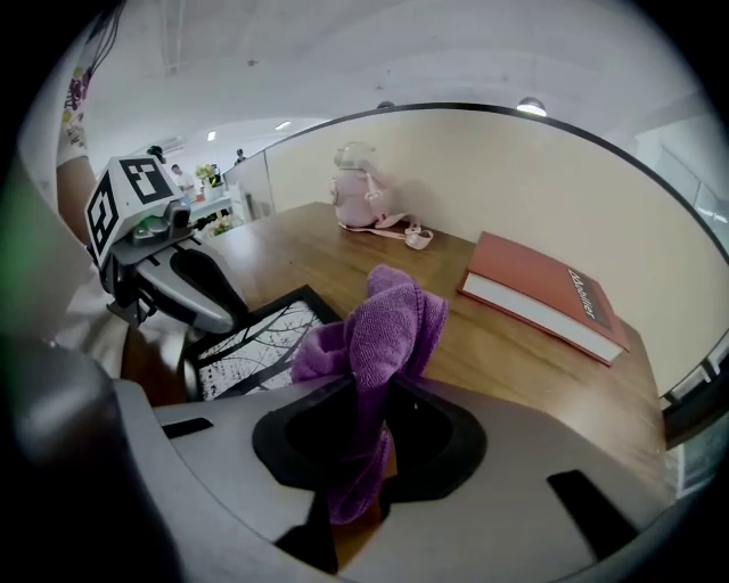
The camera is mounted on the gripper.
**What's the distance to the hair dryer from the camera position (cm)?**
No hair dryer visible.

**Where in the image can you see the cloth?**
(375, 330)

